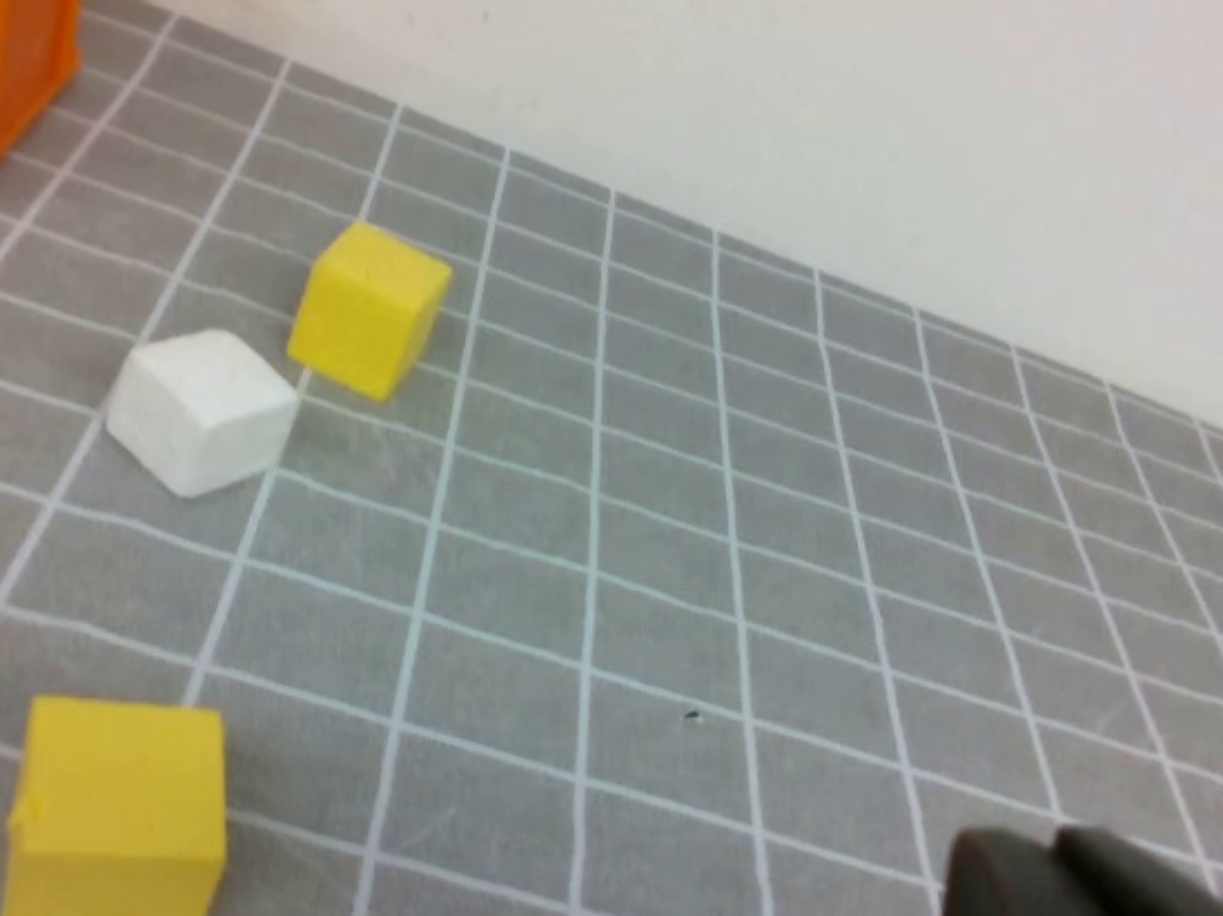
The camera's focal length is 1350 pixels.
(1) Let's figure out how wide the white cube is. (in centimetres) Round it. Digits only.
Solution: 5
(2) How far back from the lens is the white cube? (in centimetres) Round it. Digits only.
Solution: 35
